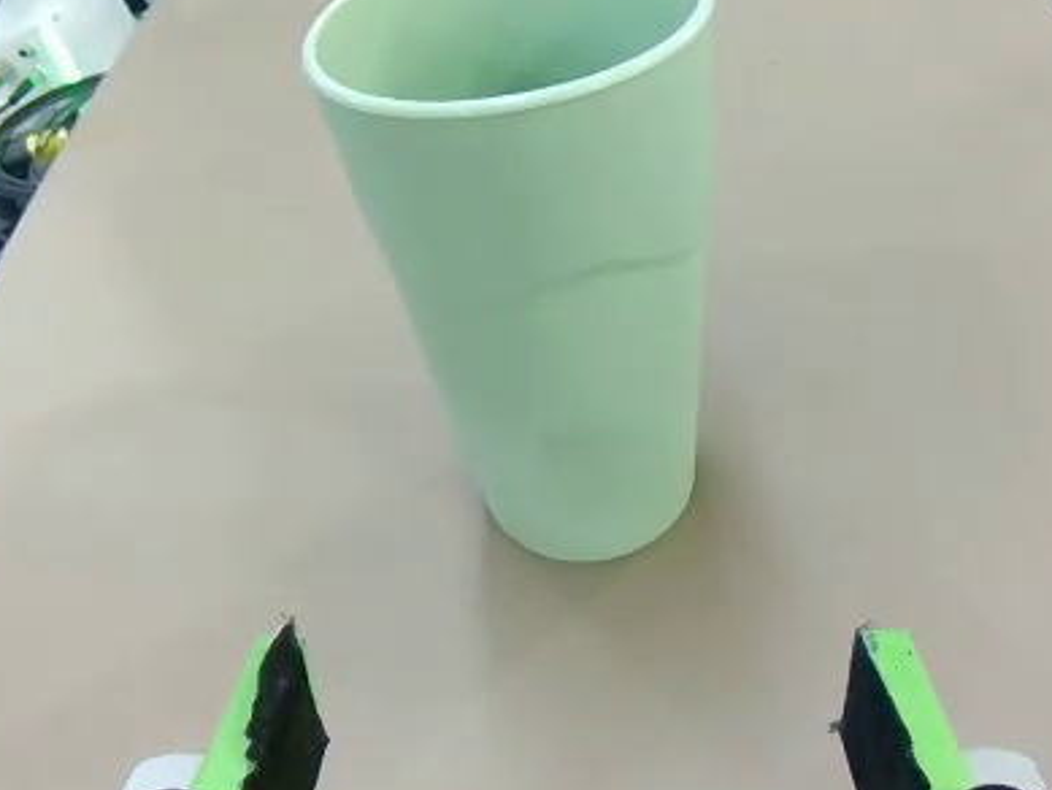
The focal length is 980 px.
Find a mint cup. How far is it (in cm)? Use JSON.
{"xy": [469, 136], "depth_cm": 17.3}
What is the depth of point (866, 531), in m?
0.279
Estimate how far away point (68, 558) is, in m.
0.304
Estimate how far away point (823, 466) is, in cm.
29.9
